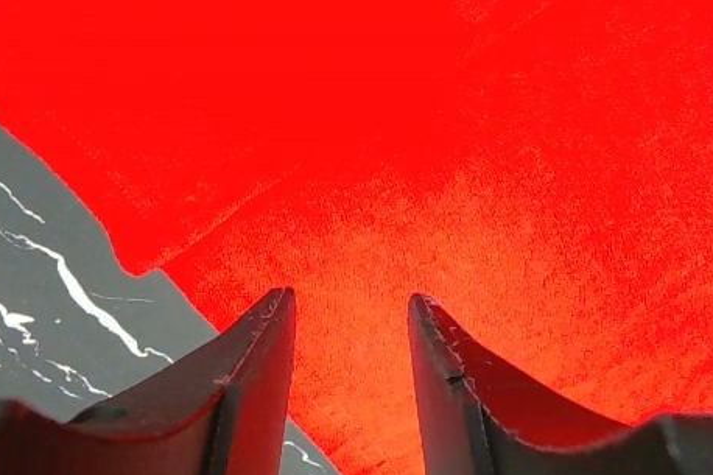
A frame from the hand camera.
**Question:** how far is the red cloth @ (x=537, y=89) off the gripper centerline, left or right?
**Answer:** 49 millimetres to the right

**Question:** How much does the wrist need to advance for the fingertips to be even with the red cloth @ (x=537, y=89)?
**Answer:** about 49 millimetres

